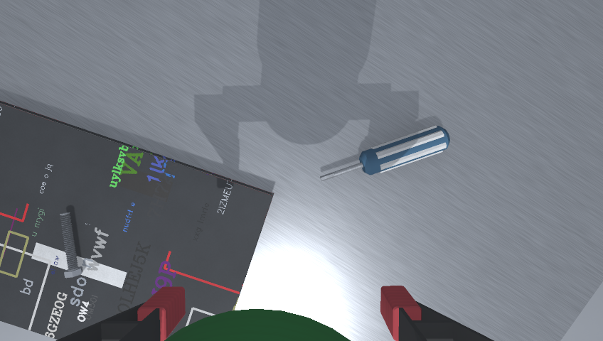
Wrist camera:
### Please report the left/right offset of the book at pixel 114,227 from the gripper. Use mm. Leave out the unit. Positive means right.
-124

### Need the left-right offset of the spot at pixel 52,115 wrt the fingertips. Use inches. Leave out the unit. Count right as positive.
-7.0

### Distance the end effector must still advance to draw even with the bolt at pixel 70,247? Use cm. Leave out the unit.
6.8

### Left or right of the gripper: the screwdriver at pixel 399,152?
right

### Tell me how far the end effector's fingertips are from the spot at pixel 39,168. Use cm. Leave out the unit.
19.9

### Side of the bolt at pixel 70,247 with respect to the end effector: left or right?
left

